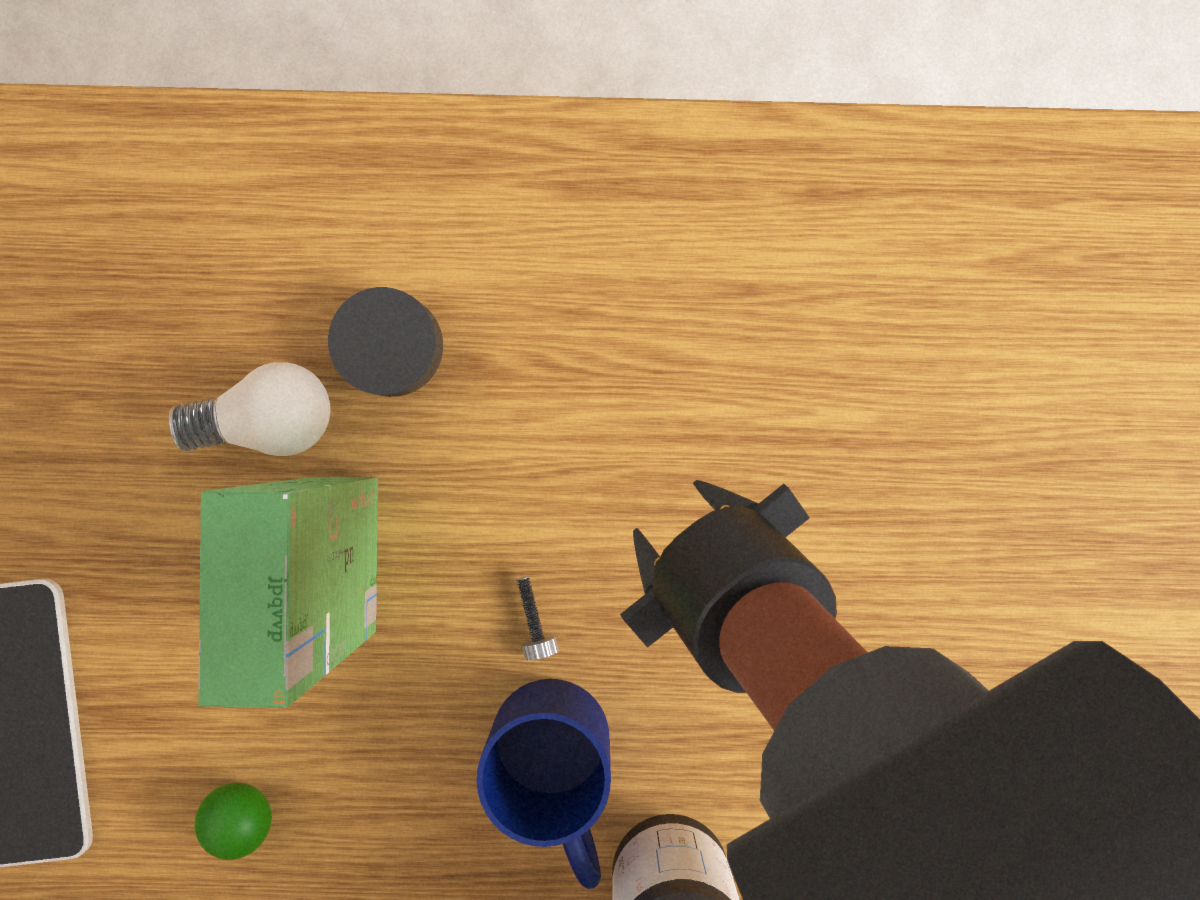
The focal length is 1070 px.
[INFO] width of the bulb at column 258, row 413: 0.039 m
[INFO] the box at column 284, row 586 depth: 0.428 m
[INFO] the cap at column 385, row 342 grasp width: 0.061 m
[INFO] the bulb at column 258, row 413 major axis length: 0.084 m
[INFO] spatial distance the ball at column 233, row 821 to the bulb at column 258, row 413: 0.216 m
